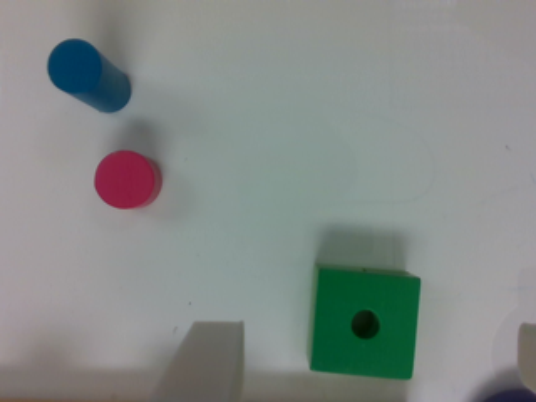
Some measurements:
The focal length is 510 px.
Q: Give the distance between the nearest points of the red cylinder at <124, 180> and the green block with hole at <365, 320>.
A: 0.106 m
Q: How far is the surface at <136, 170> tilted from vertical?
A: 87 deg
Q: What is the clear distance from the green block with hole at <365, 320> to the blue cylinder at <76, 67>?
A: 0.155 m
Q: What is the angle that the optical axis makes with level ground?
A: 89 deg
